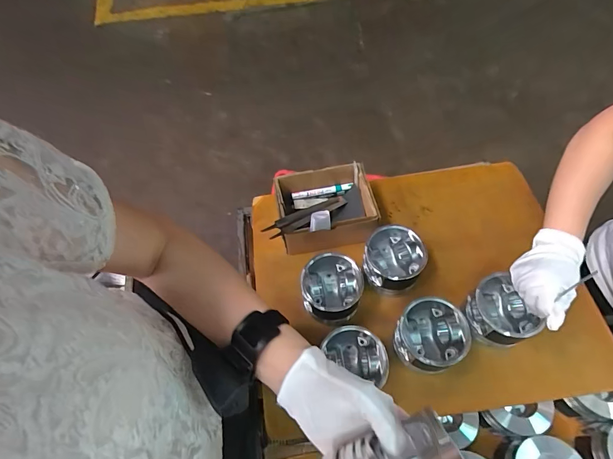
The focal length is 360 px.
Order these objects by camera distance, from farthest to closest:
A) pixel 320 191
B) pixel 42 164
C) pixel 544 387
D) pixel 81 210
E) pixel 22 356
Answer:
1. pixel 320 191
2. pixel 544 387
3. pixel 81 210
4. pixel 42 164
5. pixel 22 356

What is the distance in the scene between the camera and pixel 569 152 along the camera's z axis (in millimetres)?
569

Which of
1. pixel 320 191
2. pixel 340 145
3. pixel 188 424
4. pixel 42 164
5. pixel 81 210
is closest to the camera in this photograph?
pixel 42 164

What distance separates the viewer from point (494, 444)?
2.198 feet

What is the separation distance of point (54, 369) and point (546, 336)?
0.747 m

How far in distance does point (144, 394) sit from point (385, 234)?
548 mm

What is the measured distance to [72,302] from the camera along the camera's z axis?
237mm

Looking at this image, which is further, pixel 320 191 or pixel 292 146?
pixel 292 146

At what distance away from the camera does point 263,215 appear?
839mm

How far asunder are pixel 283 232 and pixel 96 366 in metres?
0.494

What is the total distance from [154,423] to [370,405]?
16.3 cm

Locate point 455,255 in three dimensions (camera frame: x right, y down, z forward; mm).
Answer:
(320, 56, 769)

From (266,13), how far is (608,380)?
2.729 metres

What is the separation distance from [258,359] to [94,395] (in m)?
0.143

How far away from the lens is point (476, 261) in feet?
2.475

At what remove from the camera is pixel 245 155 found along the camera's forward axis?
211.2cm

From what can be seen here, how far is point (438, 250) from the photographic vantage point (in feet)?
2.547

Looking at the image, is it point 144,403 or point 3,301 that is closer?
point 3,301

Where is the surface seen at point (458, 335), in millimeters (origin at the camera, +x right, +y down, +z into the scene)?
(254, 176, 598)

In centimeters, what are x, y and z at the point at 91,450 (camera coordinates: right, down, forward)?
(-12.8, 13.1, 21.3)

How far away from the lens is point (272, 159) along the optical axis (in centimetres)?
212.8

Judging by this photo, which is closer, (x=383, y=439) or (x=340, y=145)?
(x=383, y=439)

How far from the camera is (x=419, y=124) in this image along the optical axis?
1.966 metres
